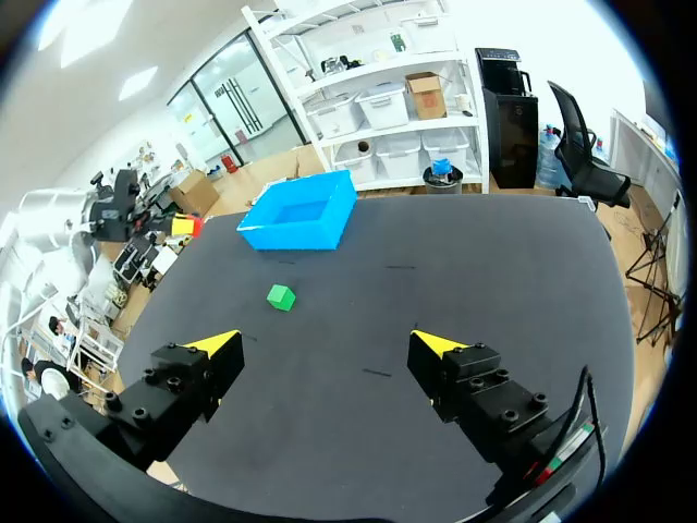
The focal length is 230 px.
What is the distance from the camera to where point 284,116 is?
313.5 centimetres

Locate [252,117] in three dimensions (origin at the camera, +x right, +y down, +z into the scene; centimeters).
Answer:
(-141.1, -232.3, 320.0)

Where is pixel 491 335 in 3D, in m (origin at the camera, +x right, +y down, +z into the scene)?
(0.185, 0.095, 0.216)

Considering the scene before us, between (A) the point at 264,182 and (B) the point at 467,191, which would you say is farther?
(A) the point at 264,182

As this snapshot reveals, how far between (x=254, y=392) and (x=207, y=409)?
27.2 cm

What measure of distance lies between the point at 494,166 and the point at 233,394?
1826 mm

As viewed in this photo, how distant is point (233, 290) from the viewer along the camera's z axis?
452 mm

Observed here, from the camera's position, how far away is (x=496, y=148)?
1159 mm

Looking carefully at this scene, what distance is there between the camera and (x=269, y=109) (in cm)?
306.3

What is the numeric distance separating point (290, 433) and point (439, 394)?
249 millimetres

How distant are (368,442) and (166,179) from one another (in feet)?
14.508

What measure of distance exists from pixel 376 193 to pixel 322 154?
0.495m

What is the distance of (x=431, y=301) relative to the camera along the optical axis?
0.924 ft

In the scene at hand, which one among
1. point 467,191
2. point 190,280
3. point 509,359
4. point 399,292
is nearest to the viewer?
point 509,359

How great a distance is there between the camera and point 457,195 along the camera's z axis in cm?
39.3

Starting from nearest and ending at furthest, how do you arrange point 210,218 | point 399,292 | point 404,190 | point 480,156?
point 399,292 < point 210,218 < point 480,156 < point 404,190

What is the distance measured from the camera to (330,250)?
42.3cm

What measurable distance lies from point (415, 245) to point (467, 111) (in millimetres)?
1284

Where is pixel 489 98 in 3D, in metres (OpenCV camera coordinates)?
(0.977, -0.996, 0.962)

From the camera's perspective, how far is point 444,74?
3.691 ft

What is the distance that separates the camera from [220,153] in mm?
3820

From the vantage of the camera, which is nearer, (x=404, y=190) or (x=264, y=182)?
(x=404, y=190)

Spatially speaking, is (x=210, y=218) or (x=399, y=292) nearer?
(x=399, y=292)
